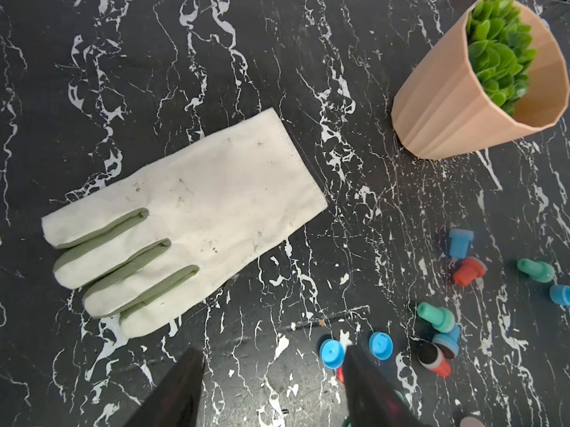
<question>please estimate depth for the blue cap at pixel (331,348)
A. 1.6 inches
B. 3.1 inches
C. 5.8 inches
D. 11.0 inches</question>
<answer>D. 11.0 inches</answer>
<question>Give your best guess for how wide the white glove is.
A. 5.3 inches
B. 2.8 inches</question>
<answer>A. 5.3 inches</answer>
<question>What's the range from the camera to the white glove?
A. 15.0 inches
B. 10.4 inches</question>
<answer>B. 10.4 inches</answer>
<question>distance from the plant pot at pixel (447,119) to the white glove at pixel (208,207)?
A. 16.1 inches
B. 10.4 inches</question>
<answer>B. 10.4 inches</answer>
